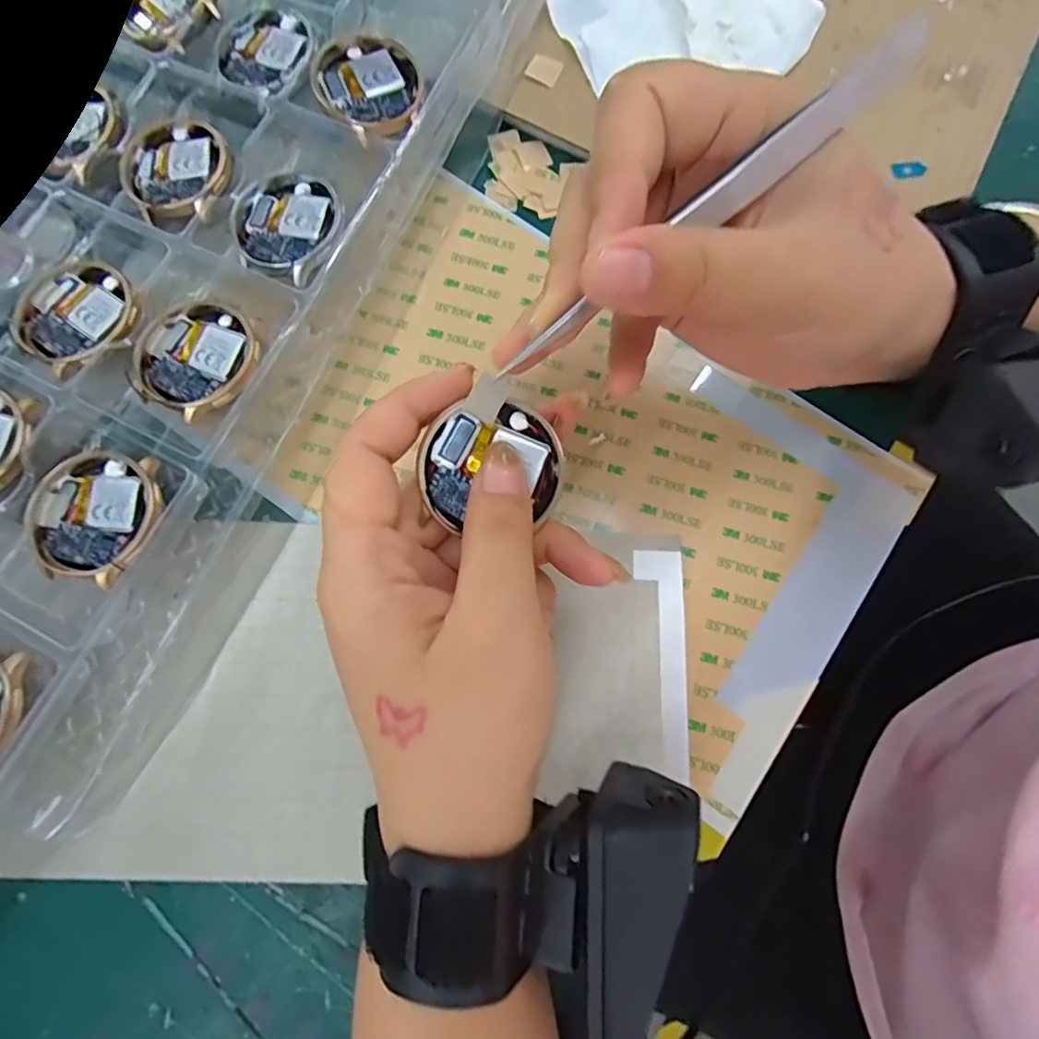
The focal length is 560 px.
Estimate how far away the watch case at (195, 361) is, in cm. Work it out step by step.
Edge pixels: (228, 306), (168, 408)
Actual size ≈ 4.5 cm
Apparent size = √((228 − 168)² + (408 − 306)²) = 118 px
Depth = focal length × actual size / apparent size = 560 × 4.5 / 118 = 21.4 cm
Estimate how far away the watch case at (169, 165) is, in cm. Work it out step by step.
Edge pixels: (119, 172), (232, 171)
Actual size ≈ 4.7 cm
Apparent size = √((232 − 119)² + (172 − 171)²) = 113 px
Depth = focal length × actual size / apparent size = 560 × 4.7 / 113 = 23.3 cm
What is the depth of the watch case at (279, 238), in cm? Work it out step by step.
Edge pixels: (293, 174), (293, 287)
Actual size ≈ 4.5 cm
Apparent size = 287 − 174 = 113 px
Depth = focal length × actual size / apparent size = 560 × 4.5 / 113 = 22.3 cm
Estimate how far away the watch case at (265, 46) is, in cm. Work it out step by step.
Edge pixels: (217, 50), (311, 50)
Actual size ≈ 4.1 cm
Apparent size = 311 − 217 = 94 px
Depth = focal length × actual size / apparent size = 560 × 4.1 / 94 = 24.4 cm
